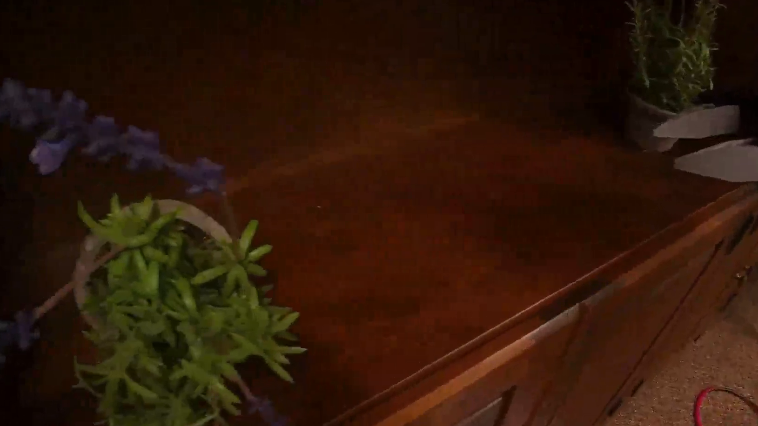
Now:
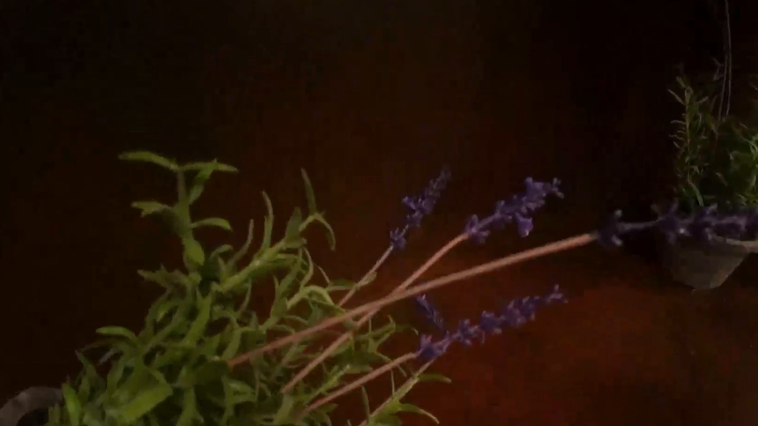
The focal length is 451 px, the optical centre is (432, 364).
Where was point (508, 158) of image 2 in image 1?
[515, 42]
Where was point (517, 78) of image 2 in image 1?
out of view
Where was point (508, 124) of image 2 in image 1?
[516, 17]
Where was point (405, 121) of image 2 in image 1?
[443, 9]
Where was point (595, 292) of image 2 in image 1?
[568, 142]
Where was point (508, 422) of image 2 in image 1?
[490, 199]
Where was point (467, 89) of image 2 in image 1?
out of view
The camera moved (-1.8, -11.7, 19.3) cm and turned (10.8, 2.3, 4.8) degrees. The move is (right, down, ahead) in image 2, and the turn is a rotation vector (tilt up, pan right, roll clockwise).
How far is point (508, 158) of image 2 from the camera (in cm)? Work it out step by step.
Match in image 1: (515, 42)
Lens distortion: too large to triangulate
Depth ≈ 38.7 cm
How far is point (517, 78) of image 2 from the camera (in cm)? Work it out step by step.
Match in image 1: out of view, so can't triangulate
Depth ≈ 34.3 cm
